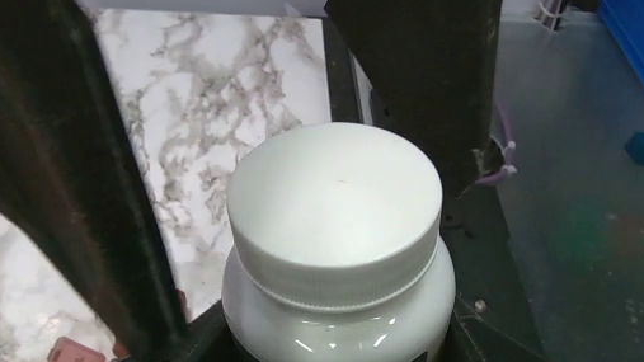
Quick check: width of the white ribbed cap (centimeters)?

3.5 centimeters

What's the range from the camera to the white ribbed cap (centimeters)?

8.4 centimeters

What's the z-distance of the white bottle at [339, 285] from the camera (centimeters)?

7.9 centimeters

